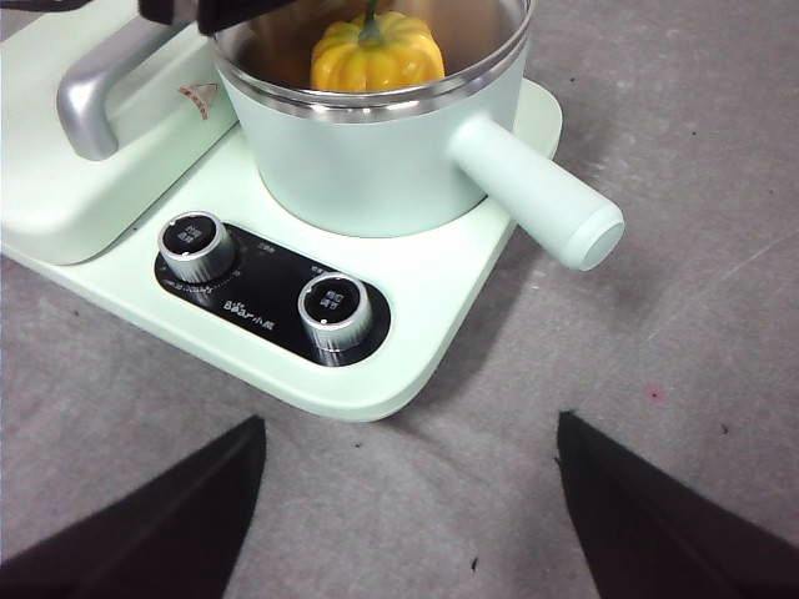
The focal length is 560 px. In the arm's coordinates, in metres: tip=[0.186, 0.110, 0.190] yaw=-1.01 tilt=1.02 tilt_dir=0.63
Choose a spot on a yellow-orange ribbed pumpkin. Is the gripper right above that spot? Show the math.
Yellow-orange ribbed pumpkin: pixel (376, 53)
Going straight down, the gripper lands at: (447, 586)
Offset right in the picture ≈ -0.025 m
Offset up in the picture ≈ 0.242 m
Picture right, in the arm's axes = (cos(yaw), sin(yaw)) = (cos(-1.01), sin(-1.01)) = (0.532, -0.847)
Picture up, in the arm's axes = (-sin(yaw), cos(yaw)) = (0.847, 0.532)
Move = offset right · picture right + offset up · picture up = -0.025 · (0.532, -0.847) + 0.242 · (0.847, 0.532) = (0.192, 0.150) m
Goal = tip + move = (0.186, 0.110) + (0.192, 0.150) = (0.378, 0.260) m
Distance to move = √(0.192² + 0.150²) = 0.244 m
Lined up (within 0.02 m)? 0.244 ≥ 0.02, so no
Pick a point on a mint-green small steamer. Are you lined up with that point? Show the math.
Mint-green small steamer: pixel (376, 161)
Going straight down, the gripper lands at: (447, 586)
Offset right in the picture ≈ -0.022 m
Offset up in the picture ≈ 0.153 m
Picture right, in the arm's axes = (cos(yaw), sin(yaw)) = (cos(-1.01), sin(-1.01)) = (0.532, -0.847)
Picture up, in the arm's axes = (-sin(yaw), cos(yaw)) = (0.847, 0.532)
Move = offset right · picture right + offset up · picture up = -0.022 · (0.532, -0.847) + 0.153 · (0.847, 0.532) = (0.118, 0.100) m
Goal = tip + move = (0.186, 0.110) + (0.118, 0.100) = (0.304, 0.210) m
Distance to move = √(0.118² + 0.100²) = 0.155 m
Lined up (within 0.02 m)? 0.155 ≥ 0.02, so no
